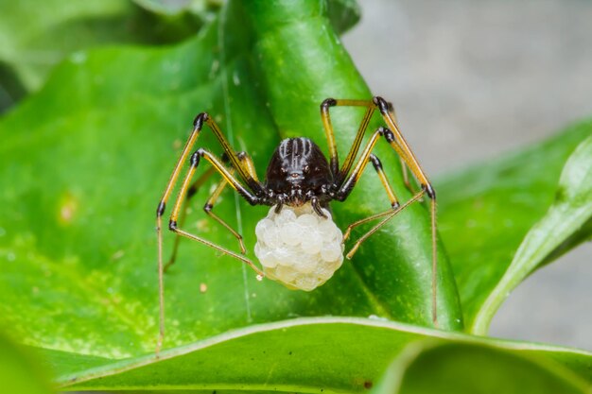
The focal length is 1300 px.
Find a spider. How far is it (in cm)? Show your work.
Location: (294, 181)
Edges: (158, 206), (415, 159)
Size in pixels = sqrt((415 - 158)^2 + (206 - 159)^2) = 261 px
Actual size ≈ 1.2 cm
Distance from the camera = focal length * actual size / size in pixels = 1300 * 1.2 / 261 = 6.0 cm
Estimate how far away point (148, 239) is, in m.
0.065
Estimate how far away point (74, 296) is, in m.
0.063
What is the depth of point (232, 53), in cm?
6.3
